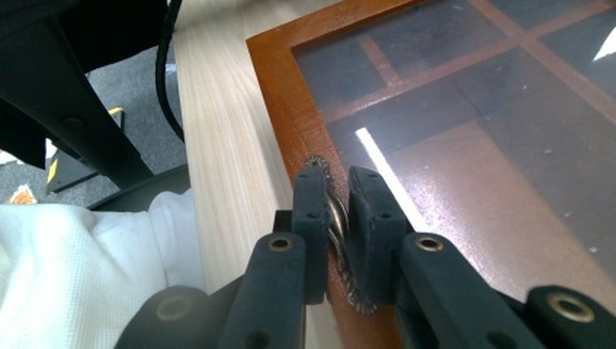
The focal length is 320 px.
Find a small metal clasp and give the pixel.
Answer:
[334,218]

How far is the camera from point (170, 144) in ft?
4.135

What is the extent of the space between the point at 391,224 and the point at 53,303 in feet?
0.889

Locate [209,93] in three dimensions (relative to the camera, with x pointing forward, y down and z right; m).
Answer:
(0.277, -0.071, -0.086)

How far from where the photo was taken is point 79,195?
1.247m

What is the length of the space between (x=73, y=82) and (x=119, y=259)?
0.206 meters

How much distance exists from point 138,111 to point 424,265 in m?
1.605

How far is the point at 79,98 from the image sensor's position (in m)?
0.353

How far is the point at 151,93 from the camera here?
4.819 feet

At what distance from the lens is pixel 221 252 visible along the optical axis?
0.197 m

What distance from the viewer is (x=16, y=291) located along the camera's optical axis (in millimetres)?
237

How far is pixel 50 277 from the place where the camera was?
0.245 m

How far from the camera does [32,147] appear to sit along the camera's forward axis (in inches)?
43.43

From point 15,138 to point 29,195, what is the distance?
39.5 centimetres

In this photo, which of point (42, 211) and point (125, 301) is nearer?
point (125, 301)

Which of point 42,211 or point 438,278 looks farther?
point 42,211

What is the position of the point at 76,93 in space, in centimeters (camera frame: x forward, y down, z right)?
(34.9, -8.9, -25.7)

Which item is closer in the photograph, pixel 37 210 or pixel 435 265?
pixel 435 265
